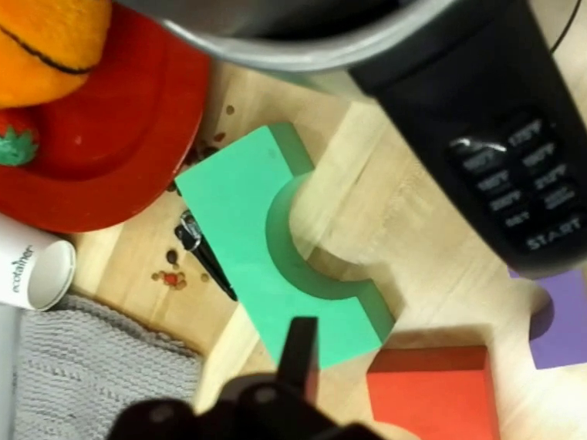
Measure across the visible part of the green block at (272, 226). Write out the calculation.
Real span ~ 15.1 cm
Edges: (229, 145), (345, 360)
Span in the image = sqrt((345 - 229)**2 + (360 - 145)**2) = 244 px
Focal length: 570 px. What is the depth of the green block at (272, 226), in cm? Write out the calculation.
Depth = focal length * real span / span in the image = 570 * 15.1 / 244 = 35.3 cm
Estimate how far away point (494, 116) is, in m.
0.14
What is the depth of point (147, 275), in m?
0.43
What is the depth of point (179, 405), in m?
0.11
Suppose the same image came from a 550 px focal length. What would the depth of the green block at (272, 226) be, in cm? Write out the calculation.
Depth = focal length * real span / span in the image = 550 * 15.1 / 244 = 34.0 cm
